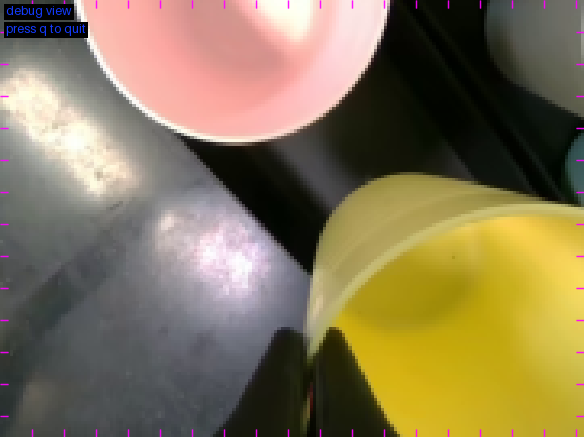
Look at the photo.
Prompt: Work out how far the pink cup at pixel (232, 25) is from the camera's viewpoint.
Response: 19.5 centimeters.

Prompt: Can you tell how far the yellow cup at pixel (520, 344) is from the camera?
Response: 14.0 centimeters.

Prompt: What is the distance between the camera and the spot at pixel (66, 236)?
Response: 22.2 centimeters.

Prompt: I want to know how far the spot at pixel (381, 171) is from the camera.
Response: 22.2 centimeters.

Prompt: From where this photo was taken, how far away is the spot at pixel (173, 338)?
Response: 24.3 centimeters.

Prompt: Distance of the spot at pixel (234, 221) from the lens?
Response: 22.7 centimeters.

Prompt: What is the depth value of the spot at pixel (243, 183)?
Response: 21.9 centimeters.

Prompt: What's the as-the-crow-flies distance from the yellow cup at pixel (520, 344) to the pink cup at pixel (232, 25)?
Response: 15.3 centimeters.

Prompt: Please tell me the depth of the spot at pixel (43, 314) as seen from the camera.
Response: 23.3 centimeters.

